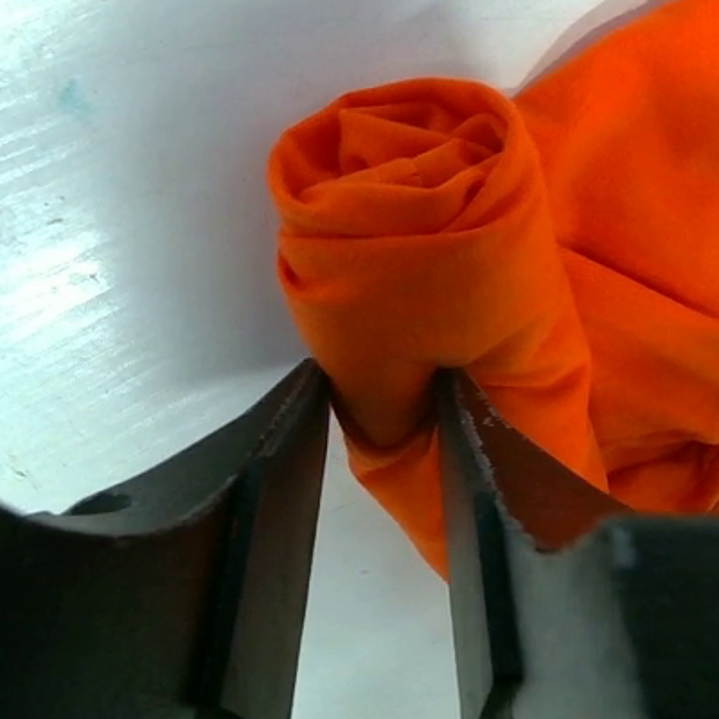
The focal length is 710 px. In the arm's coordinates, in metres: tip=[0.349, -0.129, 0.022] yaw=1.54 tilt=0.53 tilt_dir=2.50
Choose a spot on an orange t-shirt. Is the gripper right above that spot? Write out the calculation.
Orange t-shirt: at (698, 257)
Spot straight below the gripper: (382, 377)
Error right in the image ≈ 0.078 m
Error up in the image ≈ 0.017 m
Image right, in the arm's axes = (cos(yaw), sin(yaw)) = (cos(1.54), sin(1.54)) = (0.031, 1.000)
Image up, in the arm's axes = (-sin(yaw), cos(yaw)) = (-1.000, 0.031)
Move = error right * image right + error up * image up = 0.078 * (0.031, 1.000) + 0.017 * (-1.000, 0.031) = (-0.015, 0.079) m
Target = tip + move = (0.349, -0.129) + (-0.015, 0.079) = (0.334, -0.050) m
Length of the move = sqrt((-0.015)^2 + 0.079^2) = 0.080 m
Lined up (within 0.02 m)? 0.080 >= 0.02, so no
